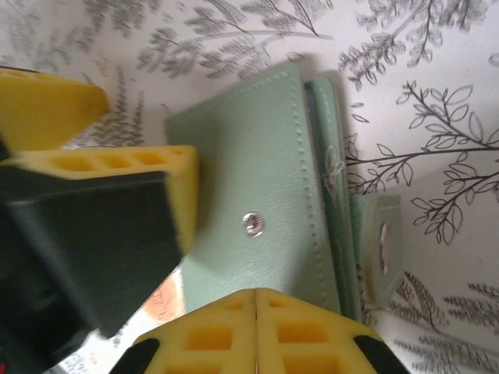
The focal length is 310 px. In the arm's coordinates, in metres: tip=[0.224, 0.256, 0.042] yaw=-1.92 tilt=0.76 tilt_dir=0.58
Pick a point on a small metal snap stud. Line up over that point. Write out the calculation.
Small metal snap stud: at (253, 225)
Where the gripper would land: (278, 290)
Gap right in the picture: about -0.009 m
Gap up in the picture: about 0.022 m
Picture right, in the arm's axes = (cos(yaw), sin(yaw)) = (cos(-1.92), sin(-1.92)) = (-0.342, -0.940)
Picture up, in the arm's axes = (-sin(yaw), cos(yaw)) = (0.940, -0.342)
Move = gap right * picture right + gap up * picture up = -0.009 * (-0.342, -0.940) + 0.022 * (0.940, -0.342) = (0.024, 0.001) m
New position = tip + move = (0.224, 0.256) + (0.024, 0.001) = (0.248, 0.257) m
Length of the move = sqrt(0.024^2 + 0.001^2) = 0.024 m
Lined up before the move (within 0.02 m)? 0.024 >= 0.02, so no
